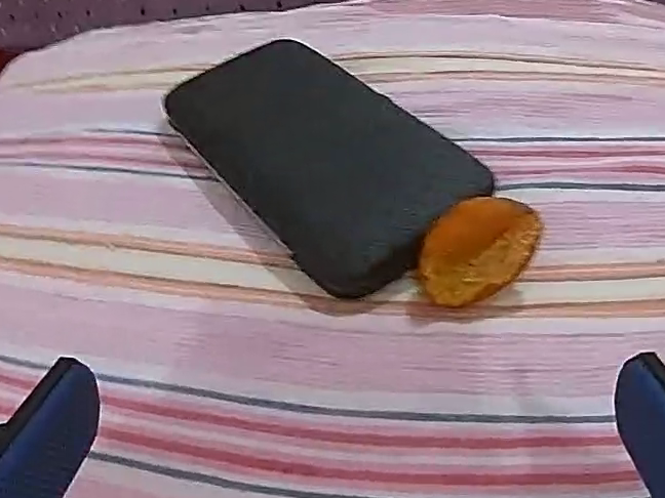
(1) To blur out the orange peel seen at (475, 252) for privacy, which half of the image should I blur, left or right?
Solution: right
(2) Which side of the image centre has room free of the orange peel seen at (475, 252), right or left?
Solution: left
